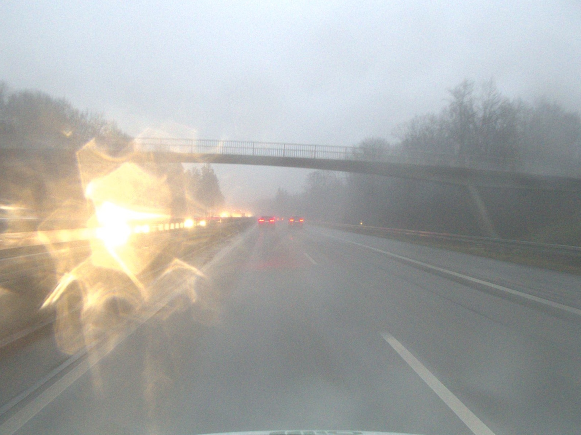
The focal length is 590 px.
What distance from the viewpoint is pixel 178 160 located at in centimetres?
4274

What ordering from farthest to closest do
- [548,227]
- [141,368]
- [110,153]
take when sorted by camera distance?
1. [548,227]
2. [110,153]
3. [141,368]

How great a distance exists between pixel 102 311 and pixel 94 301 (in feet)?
1.54

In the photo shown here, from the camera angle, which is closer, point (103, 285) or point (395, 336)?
point (395, 336)

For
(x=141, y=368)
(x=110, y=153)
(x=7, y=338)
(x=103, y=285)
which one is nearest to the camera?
(x=141, y=368)

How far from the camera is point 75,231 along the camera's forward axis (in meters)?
12.4

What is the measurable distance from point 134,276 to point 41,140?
32563 mm

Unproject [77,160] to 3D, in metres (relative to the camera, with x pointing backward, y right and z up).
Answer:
(-42.48, -15.49, 3.98)

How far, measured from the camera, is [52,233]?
36.5 ft

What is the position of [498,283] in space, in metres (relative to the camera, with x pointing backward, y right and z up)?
(-14.27, 5.05, -1.53)

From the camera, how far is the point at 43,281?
11340 mm

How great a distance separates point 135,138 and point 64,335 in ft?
118

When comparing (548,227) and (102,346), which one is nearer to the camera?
(102,346)

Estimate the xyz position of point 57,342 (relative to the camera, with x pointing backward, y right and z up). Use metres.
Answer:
(-7.08, -2.82, -1.44)

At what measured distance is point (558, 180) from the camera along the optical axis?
143 ft

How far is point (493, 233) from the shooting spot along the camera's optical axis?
1730 inches

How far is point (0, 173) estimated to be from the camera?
4257 cm

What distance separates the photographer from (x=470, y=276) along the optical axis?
53.1ft

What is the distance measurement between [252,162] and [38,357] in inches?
1459

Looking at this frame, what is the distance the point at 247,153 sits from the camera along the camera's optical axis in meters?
42.2

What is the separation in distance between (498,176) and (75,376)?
42.1 m

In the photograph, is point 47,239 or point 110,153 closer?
point 47,239

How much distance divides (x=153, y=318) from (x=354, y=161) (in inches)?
1371
